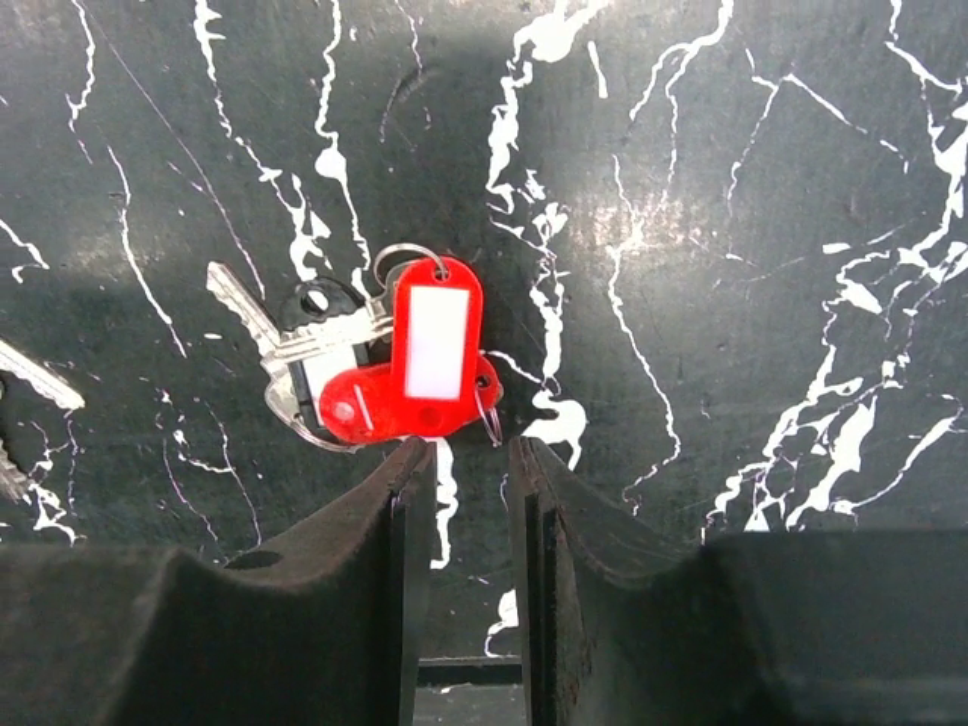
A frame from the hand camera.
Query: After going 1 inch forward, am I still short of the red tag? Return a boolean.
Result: False
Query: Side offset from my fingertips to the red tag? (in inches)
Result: 0.2 inches left
